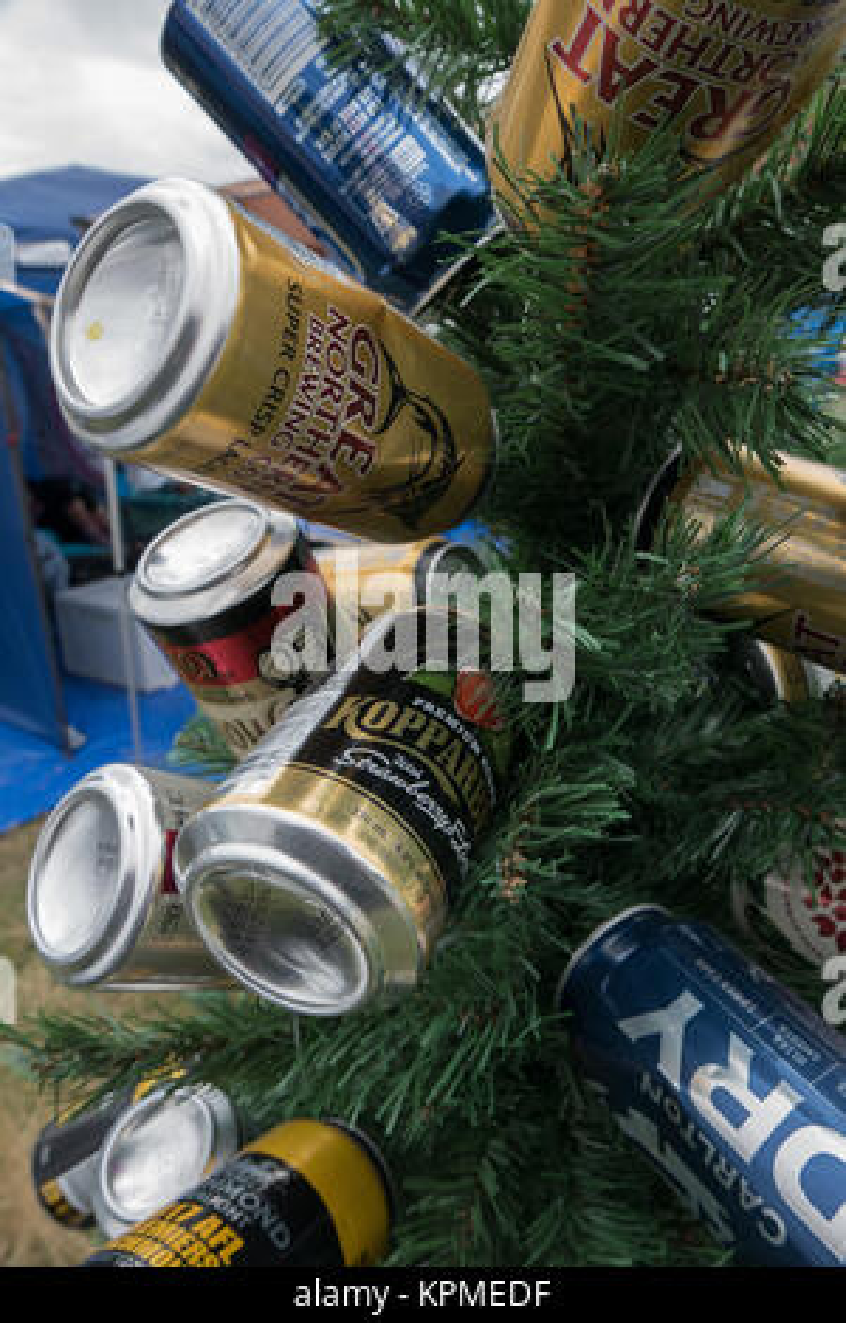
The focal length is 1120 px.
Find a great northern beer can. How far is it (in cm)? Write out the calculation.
Location: (260, 373)
Endpoints: (69, 272), (480, 486)
Apparent size = √((480 − 69)² + (486 − 272)²) = 463 px
True size ≈ 11.2 cm
Distance = focal length × true size ÷ apparent size = 1120 × 11.2 ÷ 463 = 27.1 cm
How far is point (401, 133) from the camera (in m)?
0.333
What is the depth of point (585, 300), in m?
0.268
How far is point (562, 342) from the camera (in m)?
0.285
